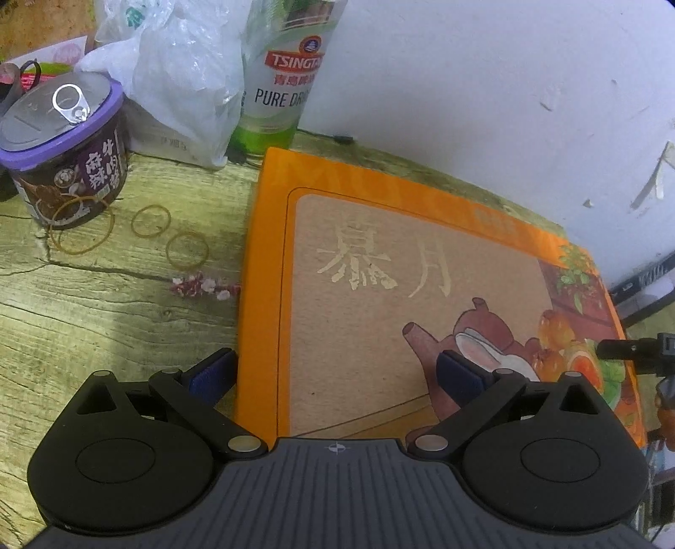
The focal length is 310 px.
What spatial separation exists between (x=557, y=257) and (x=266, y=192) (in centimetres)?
26.1

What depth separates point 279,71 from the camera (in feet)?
0.599

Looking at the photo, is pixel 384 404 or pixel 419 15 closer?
pixel 384 404

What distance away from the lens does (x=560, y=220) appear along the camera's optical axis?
42.2 cm

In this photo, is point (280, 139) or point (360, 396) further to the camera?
point (280, 139)

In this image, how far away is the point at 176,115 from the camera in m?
0.167

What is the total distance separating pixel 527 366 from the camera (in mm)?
170

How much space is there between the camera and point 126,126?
177 millimetres

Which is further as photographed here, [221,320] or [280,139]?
[280,139]

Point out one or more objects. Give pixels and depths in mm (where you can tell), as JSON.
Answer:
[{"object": "orange gift box", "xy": [422, 270], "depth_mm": 177}, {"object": "wood-grain desktop", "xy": [106, 304], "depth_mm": 158}, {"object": "green Tsingtao beer can", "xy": [283, 80], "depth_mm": 191}, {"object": "purple-rimmed can", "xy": [63, 148]}, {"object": "crumpled white plastic bag", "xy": [177, 72], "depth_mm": 140}]

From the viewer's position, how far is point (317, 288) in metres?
0.149

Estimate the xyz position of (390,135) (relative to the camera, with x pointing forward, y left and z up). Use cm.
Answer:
(30.9, -5.6, 15.0)

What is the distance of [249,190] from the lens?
23.8cm

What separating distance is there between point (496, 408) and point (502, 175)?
0.365 metres

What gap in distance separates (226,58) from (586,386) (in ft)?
0.796

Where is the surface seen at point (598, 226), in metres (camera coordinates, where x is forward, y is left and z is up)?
(0.431, -0.478, 0.094)

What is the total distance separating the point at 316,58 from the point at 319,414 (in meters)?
0.221

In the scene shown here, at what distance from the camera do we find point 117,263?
17.2 cm
